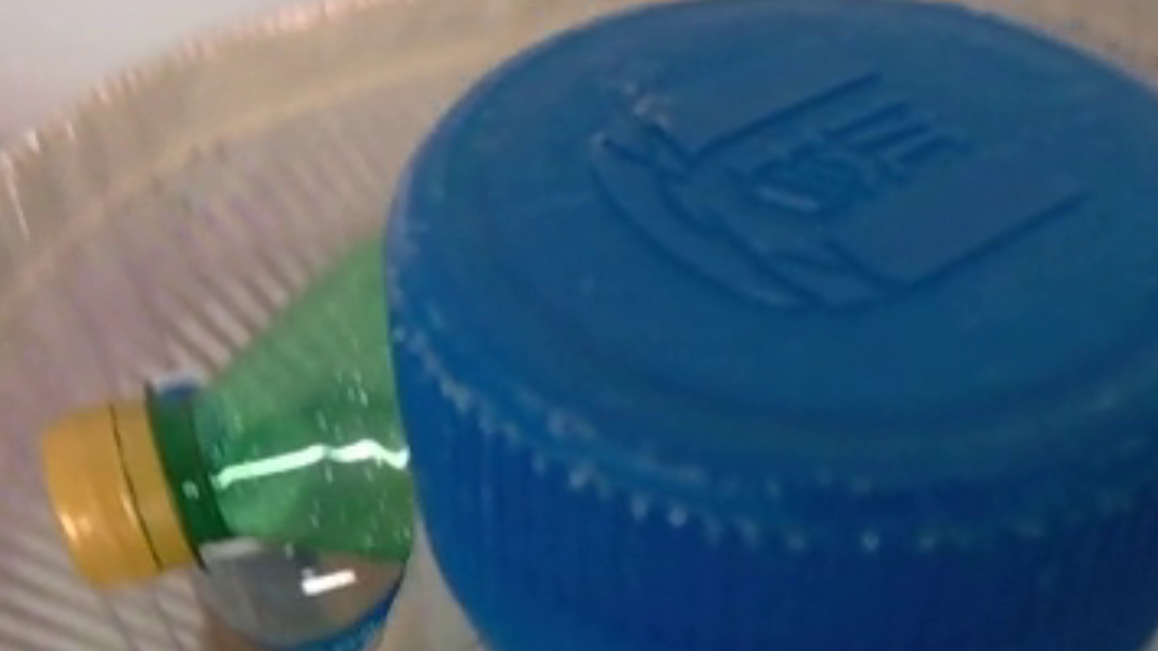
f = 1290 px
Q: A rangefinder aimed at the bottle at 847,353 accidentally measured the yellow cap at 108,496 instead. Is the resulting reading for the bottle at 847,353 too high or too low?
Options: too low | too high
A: too high
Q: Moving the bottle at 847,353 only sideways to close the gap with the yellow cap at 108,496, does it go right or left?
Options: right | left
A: left
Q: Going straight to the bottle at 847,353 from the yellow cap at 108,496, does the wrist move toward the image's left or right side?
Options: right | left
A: right
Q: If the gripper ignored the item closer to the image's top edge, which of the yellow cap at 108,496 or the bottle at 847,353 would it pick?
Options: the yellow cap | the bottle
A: the yellow cap
